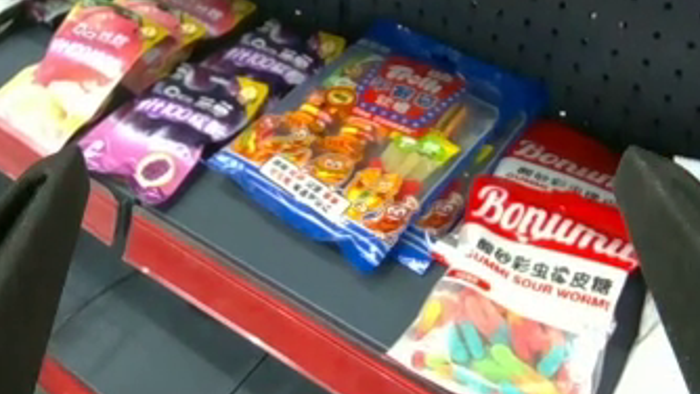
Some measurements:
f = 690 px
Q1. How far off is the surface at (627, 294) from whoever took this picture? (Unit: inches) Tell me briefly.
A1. Roughly 17.8in.

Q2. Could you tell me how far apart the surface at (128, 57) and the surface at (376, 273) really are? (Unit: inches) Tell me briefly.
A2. It's about 12.0in.

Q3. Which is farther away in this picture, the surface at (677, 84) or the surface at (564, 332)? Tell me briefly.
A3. I'd go with the surface at (677, 84).

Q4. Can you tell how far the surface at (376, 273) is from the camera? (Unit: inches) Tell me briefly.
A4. Depth: 19.2in.

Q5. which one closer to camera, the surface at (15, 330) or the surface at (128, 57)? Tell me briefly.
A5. The closer one is the surface at (15, 330).

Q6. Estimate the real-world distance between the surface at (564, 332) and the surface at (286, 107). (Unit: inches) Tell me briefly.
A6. approx 10.8in

